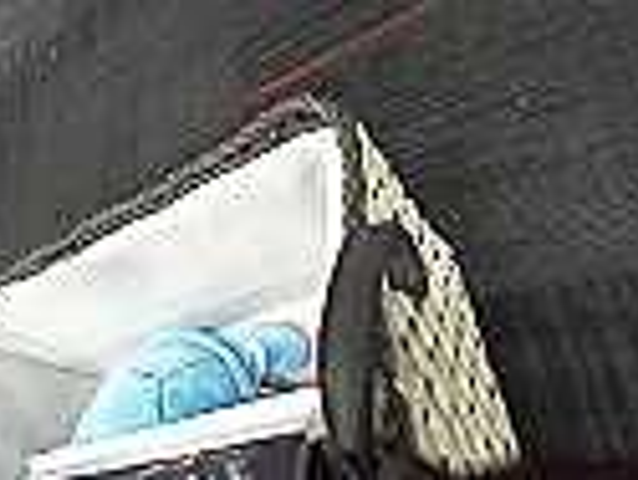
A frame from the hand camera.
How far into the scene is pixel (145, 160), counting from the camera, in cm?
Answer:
52.9 cm.
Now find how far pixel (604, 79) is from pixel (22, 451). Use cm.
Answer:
53.0 cm.
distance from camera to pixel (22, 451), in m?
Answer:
0.359 m.
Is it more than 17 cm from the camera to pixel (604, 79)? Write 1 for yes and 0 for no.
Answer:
1
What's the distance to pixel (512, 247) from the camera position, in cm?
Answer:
31.8 cm.
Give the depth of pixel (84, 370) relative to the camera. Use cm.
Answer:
41.6 cm.
